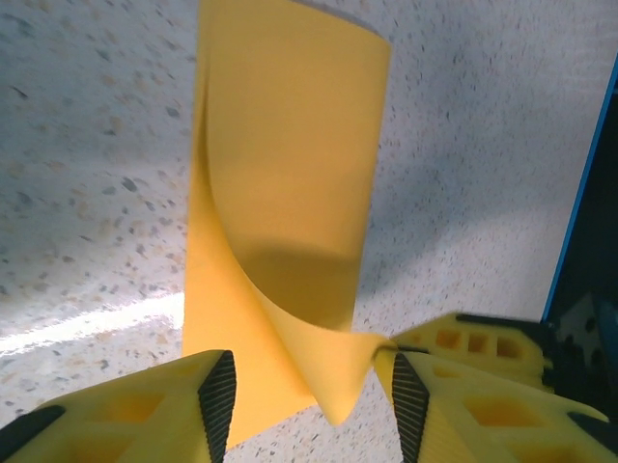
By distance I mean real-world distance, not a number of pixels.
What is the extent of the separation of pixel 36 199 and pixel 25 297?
2.8 centimetres

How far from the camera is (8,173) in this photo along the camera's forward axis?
0.310 feet

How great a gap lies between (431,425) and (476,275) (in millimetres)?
295

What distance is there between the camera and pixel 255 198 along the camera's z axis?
0.148 meters

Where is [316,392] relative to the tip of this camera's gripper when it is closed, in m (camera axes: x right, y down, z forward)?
(0.002, 0.041, 0.081)

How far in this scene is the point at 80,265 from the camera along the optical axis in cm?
11.2

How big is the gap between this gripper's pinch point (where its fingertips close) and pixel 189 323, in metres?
0.068

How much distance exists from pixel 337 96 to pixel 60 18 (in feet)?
0.336

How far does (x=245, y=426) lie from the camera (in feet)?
0.589

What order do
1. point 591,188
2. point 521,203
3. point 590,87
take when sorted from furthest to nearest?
point 591,188
point 590,87
point 521,203

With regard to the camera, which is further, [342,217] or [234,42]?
[342,217]

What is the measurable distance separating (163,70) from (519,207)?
14.03 inches

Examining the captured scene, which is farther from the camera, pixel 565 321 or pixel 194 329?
pixel 565 321

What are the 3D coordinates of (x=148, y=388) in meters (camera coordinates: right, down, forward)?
(-0.030, 0.030, 0.070)

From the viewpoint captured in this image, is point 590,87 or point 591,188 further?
point 591,188

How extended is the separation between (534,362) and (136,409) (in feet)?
0.465

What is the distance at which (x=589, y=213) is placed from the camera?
54.2 cm

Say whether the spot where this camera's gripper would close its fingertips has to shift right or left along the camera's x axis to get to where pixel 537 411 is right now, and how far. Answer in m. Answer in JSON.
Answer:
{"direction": "right", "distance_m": 0.037}

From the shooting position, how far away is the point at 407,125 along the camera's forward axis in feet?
0.671

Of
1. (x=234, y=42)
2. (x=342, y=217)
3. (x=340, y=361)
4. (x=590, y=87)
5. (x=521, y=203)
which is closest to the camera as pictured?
(x=234, y=42)

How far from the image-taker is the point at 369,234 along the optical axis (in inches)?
8.16

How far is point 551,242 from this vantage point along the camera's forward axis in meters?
0.485

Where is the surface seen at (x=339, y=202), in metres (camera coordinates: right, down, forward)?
(0.015, -0.014, 0.182)

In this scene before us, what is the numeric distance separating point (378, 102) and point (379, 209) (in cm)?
5.7

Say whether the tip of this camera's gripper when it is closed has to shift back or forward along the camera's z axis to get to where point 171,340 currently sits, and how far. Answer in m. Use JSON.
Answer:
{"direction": "forward", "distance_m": 0.047}

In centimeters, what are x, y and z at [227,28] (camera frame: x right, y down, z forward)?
(-2.7, -6.7, 12.3)

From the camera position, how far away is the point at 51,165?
0.329ft
